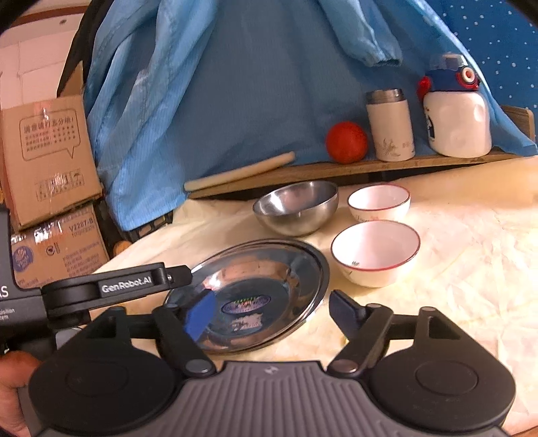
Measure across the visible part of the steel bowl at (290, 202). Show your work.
Real size ≈ 11.2 cm
Edges: (260, 222), (338, 196)
Size in the image = √((338 - 260)² + (222 - 196)²) = 82 px
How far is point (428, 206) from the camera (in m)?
0.318
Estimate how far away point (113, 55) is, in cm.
28.1
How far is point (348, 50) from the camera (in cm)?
27.5
